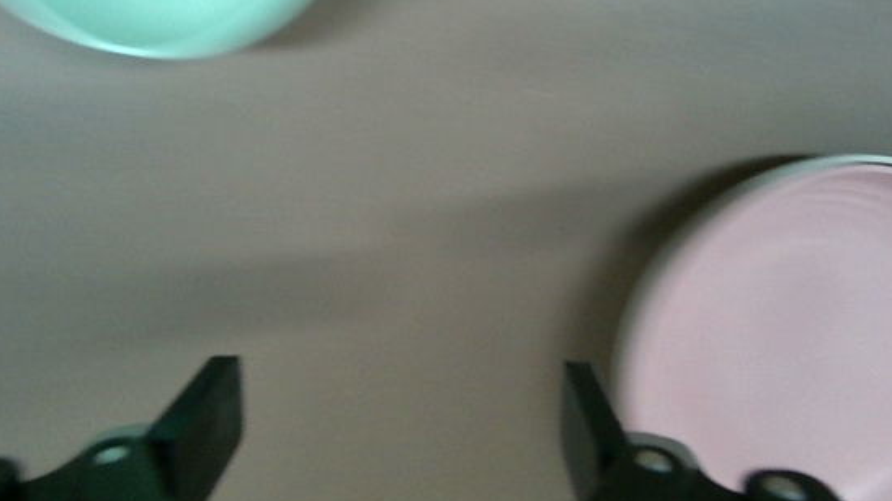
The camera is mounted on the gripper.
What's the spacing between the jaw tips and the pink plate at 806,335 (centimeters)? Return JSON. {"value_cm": 21.8}
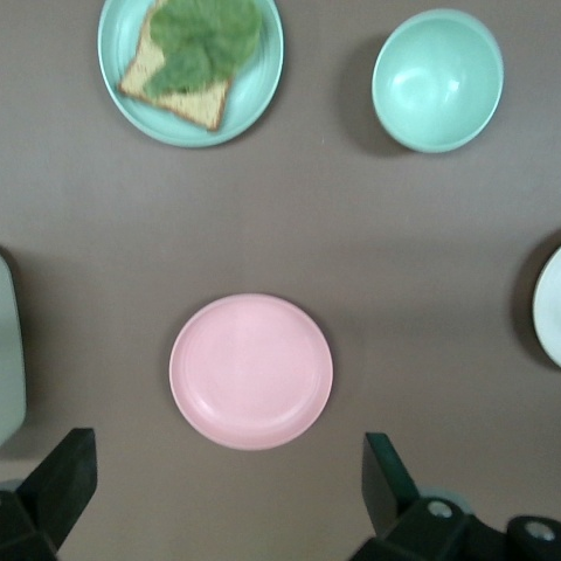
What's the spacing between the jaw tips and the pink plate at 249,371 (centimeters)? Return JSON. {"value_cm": 40.7}
